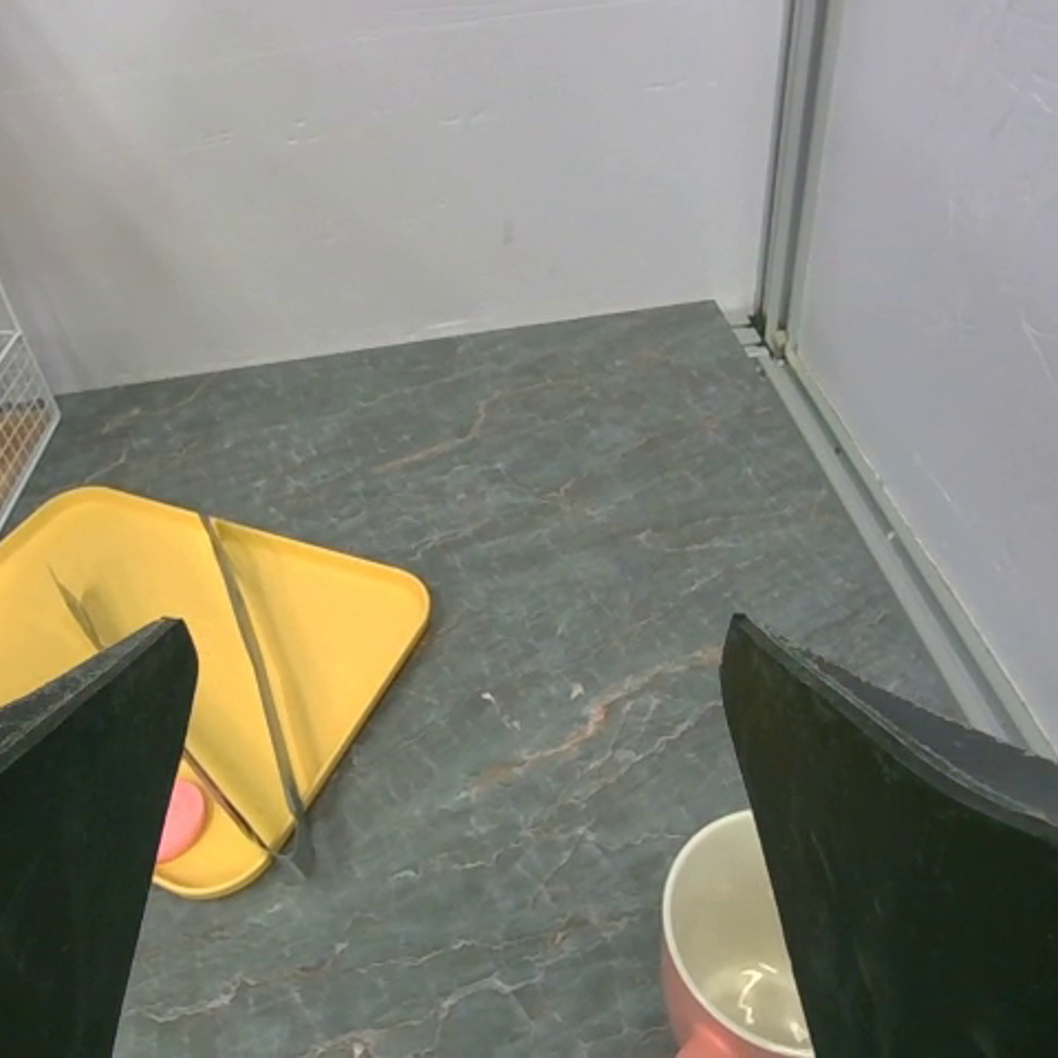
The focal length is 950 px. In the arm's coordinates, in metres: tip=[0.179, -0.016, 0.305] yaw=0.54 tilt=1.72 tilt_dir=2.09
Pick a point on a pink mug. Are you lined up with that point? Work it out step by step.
Pink mug: at (728, 968)
Spot straight below the gripper: below the picture
Error right in the picture ≈ 0.074 m
Error up in the picture ≈ 0.067 m
Picture right, in the arm's axes = (cos(yaw), sin(yaw)) = (cos(0.54), sin(0.54)) = (0.858, 0.514)
Picture up, in the arm's axes = (-sin(yaw), cos(yaw)) = (-0.514, 0.858)
Move = error right * picture right + error up * picture up = 0.074 * (0.858, 0.514) + 0.067 * (-0.514, 0.858) = (0.029, 0.096) m
Goal = tip + move = (0.179, -0.016) + (0.029, 0.096) = (0.208, 0.080) m
Distance to move = sqrt(0.029^2 + 0.096^2) = 0.100 m
Lined up (within 0.02 m)? 0.100 >= 0.02, so no
